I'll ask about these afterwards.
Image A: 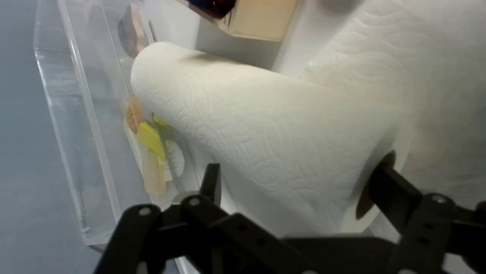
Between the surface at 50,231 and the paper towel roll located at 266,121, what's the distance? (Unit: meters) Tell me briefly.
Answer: Roughly 0.412 meters in a straight line.
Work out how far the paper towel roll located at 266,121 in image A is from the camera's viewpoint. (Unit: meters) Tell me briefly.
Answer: Roughly 0.172 meters from the viewpoint.
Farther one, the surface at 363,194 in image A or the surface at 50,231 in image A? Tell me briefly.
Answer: The surface at 50,231 in image A, by depth.
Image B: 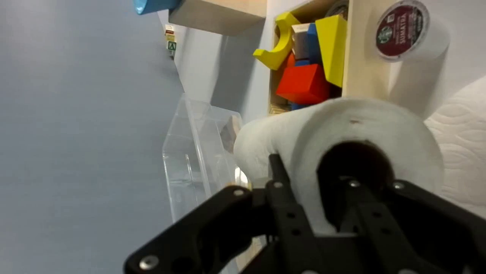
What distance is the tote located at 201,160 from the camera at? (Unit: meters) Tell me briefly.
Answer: 0.448 meters, roughly.
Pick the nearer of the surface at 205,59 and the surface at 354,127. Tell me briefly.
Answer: The surface at 354,127.
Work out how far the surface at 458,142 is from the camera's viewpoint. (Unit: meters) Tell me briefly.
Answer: Estimated at 0.236 meters.
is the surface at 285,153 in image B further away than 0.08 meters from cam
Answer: Yes.
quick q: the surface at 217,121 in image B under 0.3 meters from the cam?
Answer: No.
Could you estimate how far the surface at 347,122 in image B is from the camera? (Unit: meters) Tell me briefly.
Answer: It's 0.138 meters away.
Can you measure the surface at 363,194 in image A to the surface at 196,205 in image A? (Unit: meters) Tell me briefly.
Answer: Estimated: 0.096 meters.
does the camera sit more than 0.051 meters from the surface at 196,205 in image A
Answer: Yes.
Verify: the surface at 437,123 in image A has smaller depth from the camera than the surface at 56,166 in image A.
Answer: Yes.
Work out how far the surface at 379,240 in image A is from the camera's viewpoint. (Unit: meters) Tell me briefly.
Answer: That's 0.095 meters.
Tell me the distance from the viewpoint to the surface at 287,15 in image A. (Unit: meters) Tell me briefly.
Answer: The surface at 287,15 in image A sits about 0.242 meters away.
